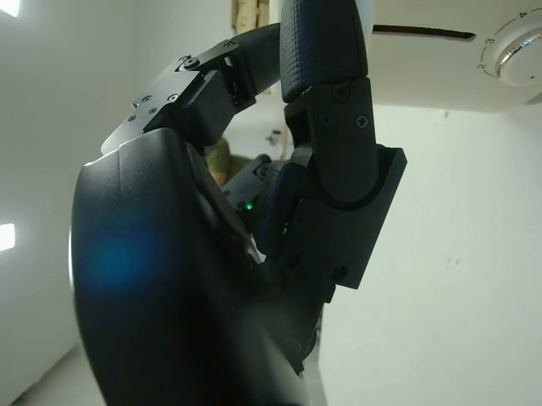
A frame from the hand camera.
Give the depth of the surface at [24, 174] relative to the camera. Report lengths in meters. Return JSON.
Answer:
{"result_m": 1.786}
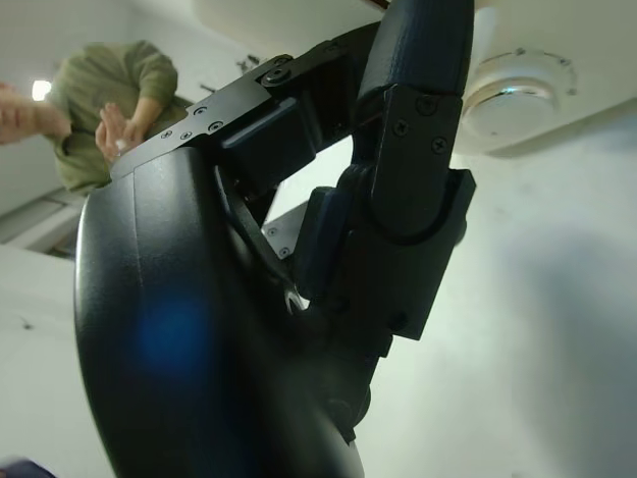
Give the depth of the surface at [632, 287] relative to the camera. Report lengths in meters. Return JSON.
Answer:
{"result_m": 0.127}
